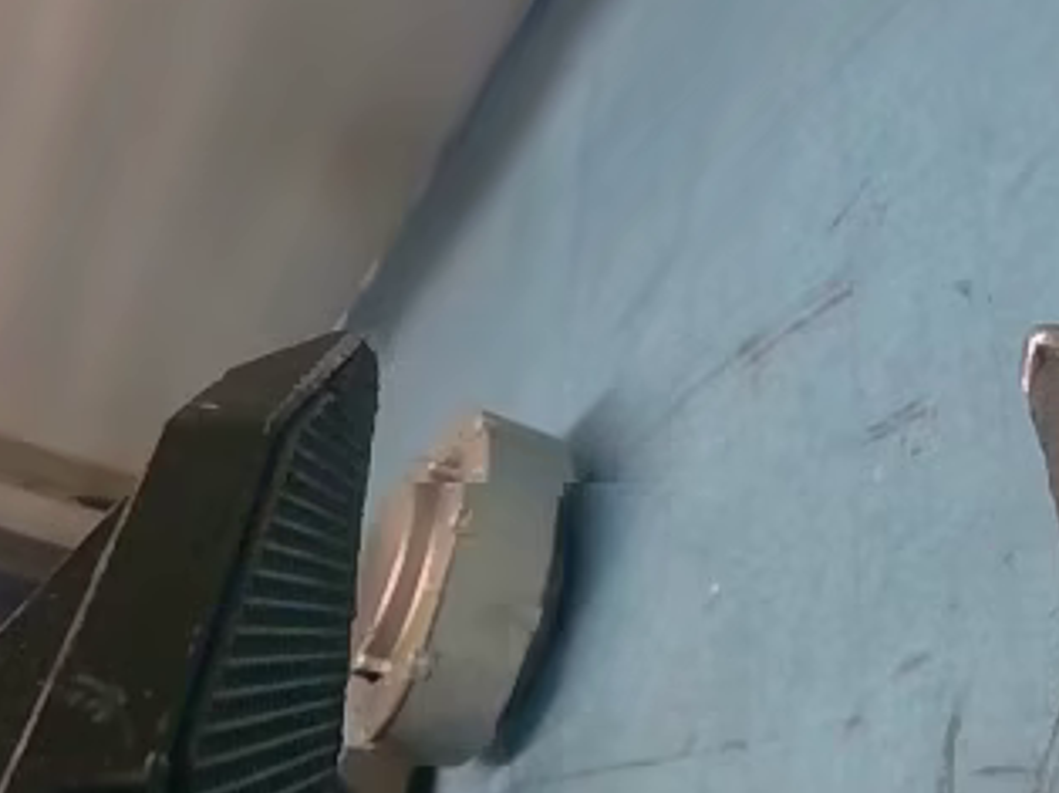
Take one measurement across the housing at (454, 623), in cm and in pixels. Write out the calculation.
Real span ≈ 9.8 cm
Edge pixels: (432, 767), (487, 414)
Span in the image = √((487 − 432)² + (767 − 414)²) = 357 px
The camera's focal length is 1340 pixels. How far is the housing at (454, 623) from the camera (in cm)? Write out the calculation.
Depth = focal length × real span / span in the image = 1340 × 9.8 / 357 = 36.8 cm
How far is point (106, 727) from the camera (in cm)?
6.3
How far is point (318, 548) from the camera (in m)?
0.086
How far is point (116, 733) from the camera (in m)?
0.063
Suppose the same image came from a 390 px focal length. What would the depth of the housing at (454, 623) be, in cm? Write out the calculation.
Depth = focal length × real span / span in the image = 390 × 9.8 / 357 = 10.7 cm
